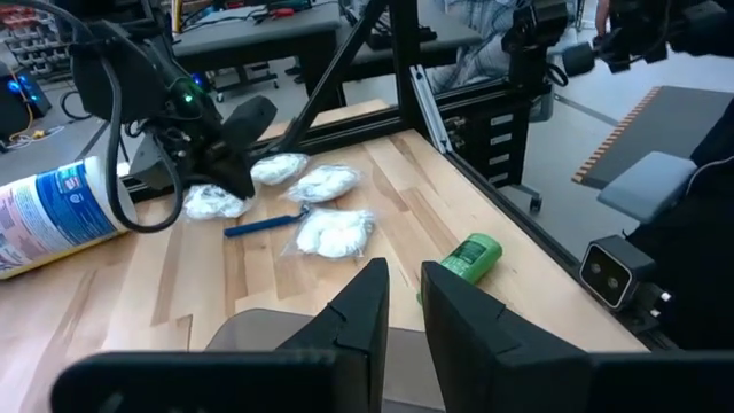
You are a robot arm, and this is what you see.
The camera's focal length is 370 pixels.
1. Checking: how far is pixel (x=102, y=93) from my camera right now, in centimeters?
Approximately 29.3cm.
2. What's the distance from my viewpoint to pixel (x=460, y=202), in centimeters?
It's 46.8cm away.
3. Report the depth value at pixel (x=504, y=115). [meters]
It's about 0.684m away.
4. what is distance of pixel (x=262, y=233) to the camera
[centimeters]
Maybe 47.4cm.
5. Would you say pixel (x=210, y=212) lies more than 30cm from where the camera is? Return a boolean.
true
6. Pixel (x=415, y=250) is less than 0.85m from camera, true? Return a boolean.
true
